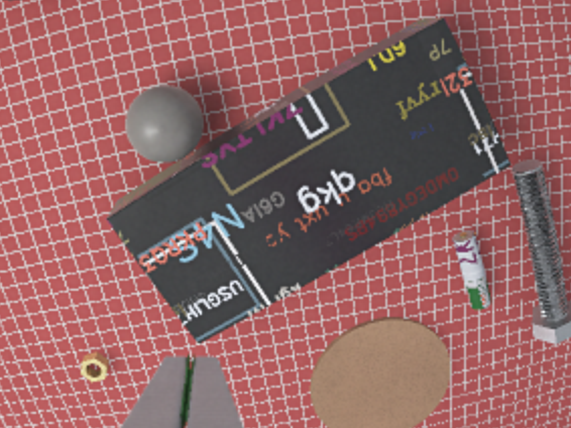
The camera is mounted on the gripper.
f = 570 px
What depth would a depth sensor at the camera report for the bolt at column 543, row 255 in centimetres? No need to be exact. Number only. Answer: 32
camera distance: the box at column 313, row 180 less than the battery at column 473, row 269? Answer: yes
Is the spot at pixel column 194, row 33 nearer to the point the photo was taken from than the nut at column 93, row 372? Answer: yes
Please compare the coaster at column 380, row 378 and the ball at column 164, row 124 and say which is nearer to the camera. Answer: ball
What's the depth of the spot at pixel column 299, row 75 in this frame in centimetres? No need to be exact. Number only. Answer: 30
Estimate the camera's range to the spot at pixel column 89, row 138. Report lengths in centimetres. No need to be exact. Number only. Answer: 30
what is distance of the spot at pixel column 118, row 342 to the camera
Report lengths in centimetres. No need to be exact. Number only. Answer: 34
